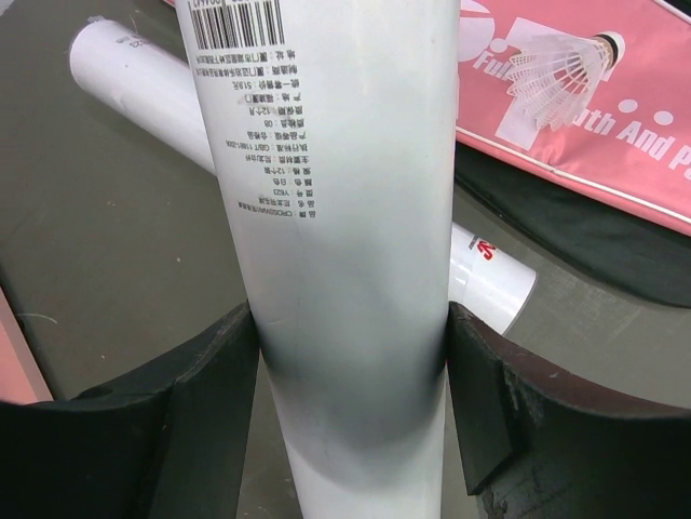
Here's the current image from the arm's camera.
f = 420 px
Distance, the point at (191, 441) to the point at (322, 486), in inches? It's about 3.1 inches.
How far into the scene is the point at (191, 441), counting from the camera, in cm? I'd say 8.4 centimeters.
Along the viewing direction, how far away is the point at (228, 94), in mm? Close to 86 millimeters.
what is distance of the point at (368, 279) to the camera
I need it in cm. Roughly 10.1 centimeters from the viewpoint.
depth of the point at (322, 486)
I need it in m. I'd estimate 0.146 meters.
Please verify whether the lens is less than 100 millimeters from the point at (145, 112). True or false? false
